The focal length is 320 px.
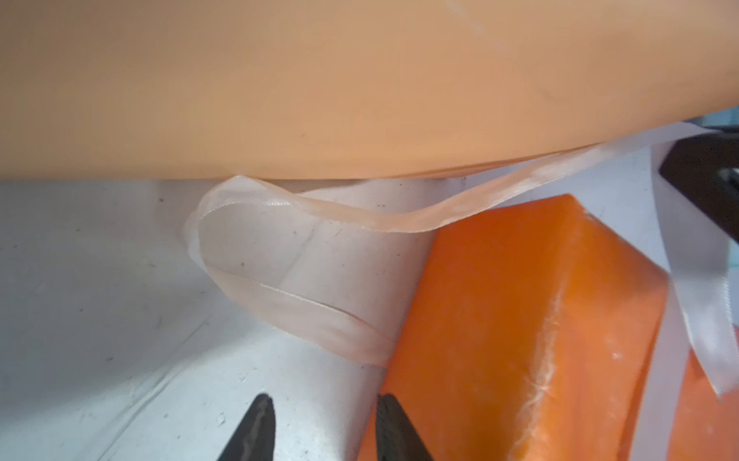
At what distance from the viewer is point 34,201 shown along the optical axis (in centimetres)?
10.7

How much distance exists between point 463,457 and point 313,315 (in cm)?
8.0

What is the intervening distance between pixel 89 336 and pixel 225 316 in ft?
0.16

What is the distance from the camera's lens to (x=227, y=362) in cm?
13.6

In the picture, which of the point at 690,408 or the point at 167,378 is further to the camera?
the point at 690,408

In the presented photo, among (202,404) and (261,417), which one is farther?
(202,404)

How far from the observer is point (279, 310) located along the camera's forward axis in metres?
0.15

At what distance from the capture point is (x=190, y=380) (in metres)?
0.13

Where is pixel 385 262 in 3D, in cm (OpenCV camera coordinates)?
(0.8, 1.6, 17.9)

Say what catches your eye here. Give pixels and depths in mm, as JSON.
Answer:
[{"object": "orange box", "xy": [527, 344], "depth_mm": 117}, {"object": "white ribbon", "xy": [275, 304], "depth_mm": 148}]

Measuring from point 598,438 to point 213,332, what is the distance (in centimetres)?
14.8

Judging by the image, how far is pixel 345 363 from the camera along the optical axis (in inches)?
6.43

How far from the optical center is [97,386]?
4.43 inches

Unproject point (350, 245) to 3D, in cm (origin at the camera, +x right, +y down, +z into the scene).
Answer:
(-1.1, 0.7, 16.9)

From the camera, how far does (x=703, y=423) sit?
0.15 metres

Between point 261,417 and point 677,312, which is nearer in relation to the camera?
point 261,417

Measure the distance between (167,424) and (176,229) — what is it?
0.244 feet

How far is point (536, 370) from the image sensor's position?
0.368 feet
